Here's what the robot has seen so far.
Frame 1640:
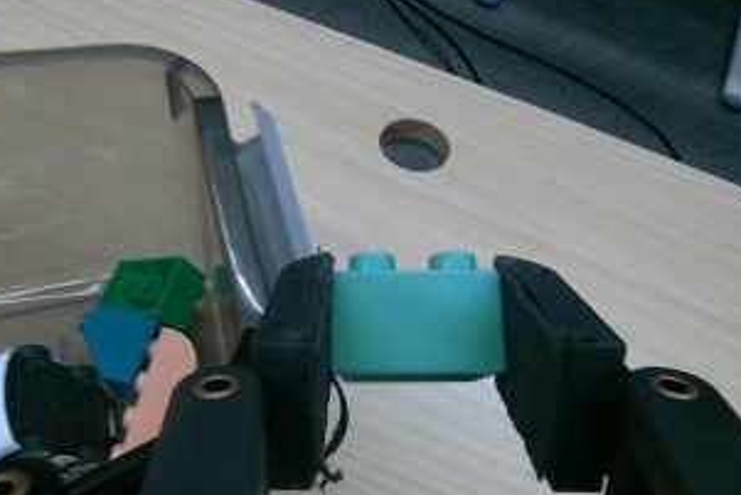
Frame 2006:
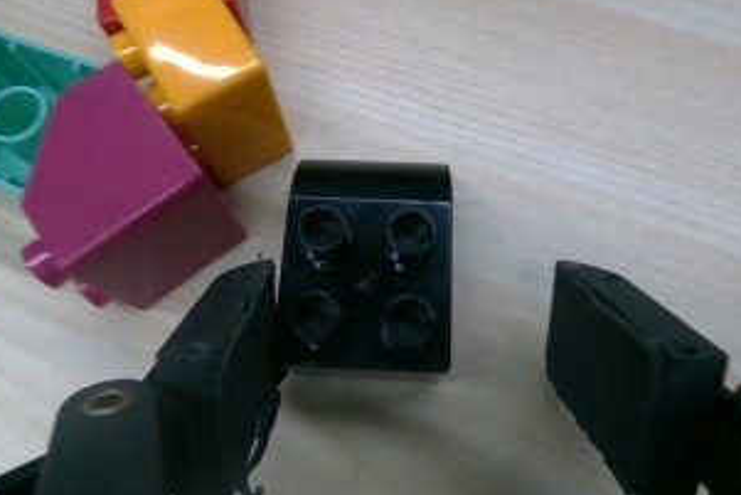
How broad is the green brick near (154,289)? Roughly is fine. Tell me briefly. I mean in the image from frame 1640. I'd put it at 0.03 meters.
